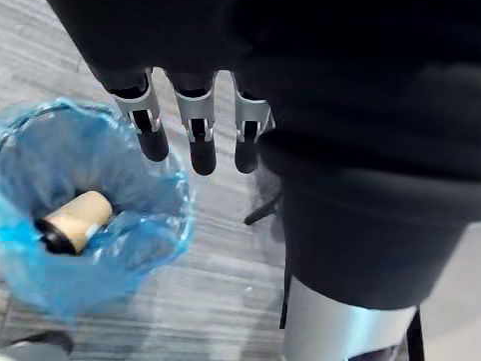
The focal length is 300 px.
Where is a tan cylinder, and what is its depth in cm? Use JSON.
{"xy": [78, 220], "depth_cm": 52.3}
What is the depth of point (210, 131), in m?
0.162
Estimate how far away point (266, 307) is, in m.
0.753
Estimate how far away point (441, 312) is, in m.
1.016
